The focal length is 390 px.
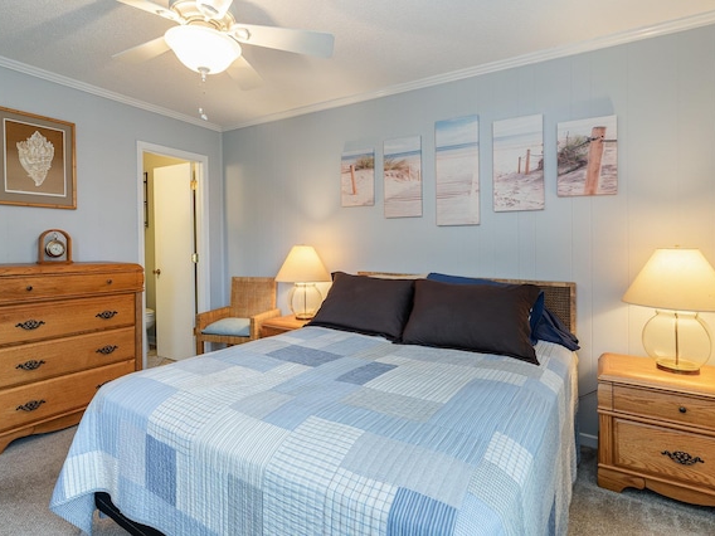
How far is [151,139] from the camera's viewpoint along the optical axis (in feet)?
11.7

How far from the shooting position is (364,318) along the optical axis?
8.27 feet

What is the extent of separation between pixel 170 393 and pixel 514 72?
2.84 m

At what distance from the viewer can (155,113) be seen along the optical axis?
3584 mm

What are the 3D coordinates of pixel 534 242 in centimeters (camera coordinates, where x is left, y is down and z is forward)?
(-119, -17, 270)

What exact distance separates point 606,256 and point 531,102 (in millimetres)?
1118

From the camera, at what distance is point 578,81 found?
2547mm

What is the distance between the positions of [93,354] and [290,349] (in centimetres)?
164

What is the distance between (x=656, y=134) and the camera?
7.75 ft

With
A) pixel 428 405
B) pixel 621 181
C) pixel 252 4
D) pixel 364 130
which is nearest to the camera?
pixel 428 405

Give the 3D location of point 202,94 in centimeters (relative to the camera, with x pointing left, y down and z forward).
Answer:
(131, -146, 329)

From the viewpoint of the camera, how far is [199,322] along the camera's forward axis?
11.8 feet

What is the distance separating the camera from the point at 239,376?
1633 millimetres

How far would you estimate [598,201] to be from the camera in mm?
2505

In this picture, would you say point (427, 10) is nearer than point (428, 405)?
No

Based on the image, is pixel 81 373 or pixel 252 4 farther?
pixel 81 373

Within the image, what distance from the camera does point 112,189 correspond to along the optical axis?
3.28m

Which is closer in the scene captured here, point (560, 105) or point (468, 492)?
point (468, 492)

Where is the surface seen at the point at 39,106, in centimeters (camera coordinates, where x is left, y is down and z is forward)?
(233, -118, 282)

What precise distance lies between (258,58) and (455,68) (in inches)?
54.3

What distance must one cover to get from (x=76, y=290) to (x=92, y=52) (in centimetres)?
158

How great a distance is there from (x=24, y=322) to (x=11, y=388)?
1.30 ft

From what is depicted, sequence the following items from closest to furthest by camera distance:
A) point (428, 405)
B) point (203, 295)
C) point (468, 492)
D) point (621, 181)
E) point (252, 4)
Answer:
1. point (468, 492)
2. point (428, 405)
3. point (252, 4)
4. point (621, 181)
5. point (203, 295)
